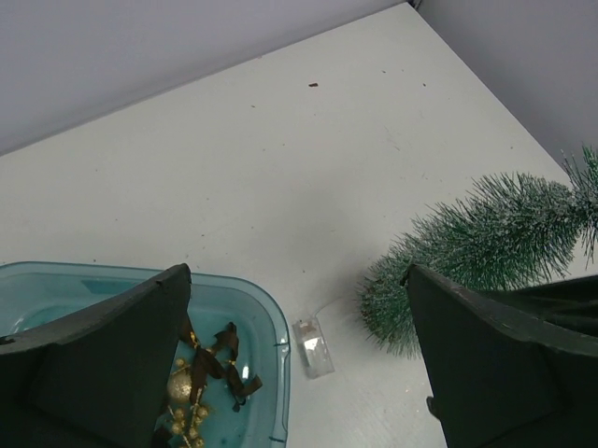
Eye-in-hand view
[request] With col = int(2 * x / width), which index would the blue tray at column 40, row 293 get, column 0 or column 1?
[reply] Column 0
[request] Which direction, right or left, do you sweep the gold ball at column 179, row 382 to get it farther from the gripper, as the camera sees it?
[reply] Left
[request] If the gripper swept sideways toward the gold ball, which of its sides, right or left, would the gripper reach last, as seen from the camera?
[reply] Left
